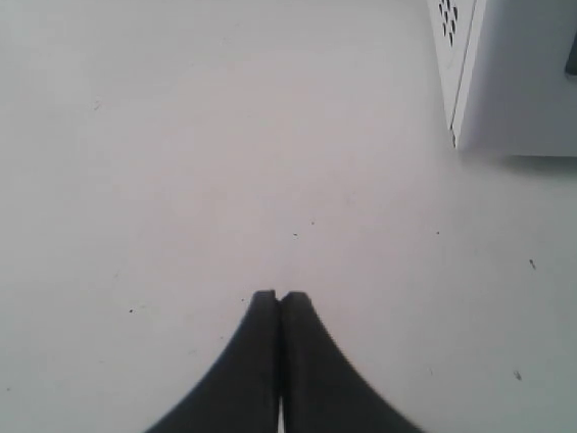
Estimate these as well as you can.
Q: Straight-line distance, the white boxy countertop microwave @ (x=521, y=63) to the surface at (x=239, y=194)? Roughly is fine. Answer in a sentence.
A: I get 8 inches.
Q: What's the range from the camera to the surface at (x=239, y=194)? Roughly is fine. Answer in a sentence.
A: The surface at (x=239, y=194) sits about 15 inches away.
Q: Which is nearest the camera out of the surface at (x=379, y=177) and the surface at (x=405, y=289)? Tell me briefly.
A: Looks like the surface at (x=405, y=289).
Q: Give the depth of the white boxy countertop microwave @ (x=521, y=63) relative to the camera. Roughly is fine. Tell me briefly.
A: Maybe 12 inches.
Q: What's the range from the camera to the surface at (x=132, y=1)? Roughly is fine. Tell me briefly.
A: Around 27 inches.
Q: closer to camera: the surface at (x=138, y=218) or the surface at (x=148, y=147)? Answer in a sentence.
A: The surface at (x=138, y=218) is closest.
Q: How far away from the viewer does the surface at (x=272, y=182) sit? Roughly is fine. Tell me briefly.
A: 15 inches or so.
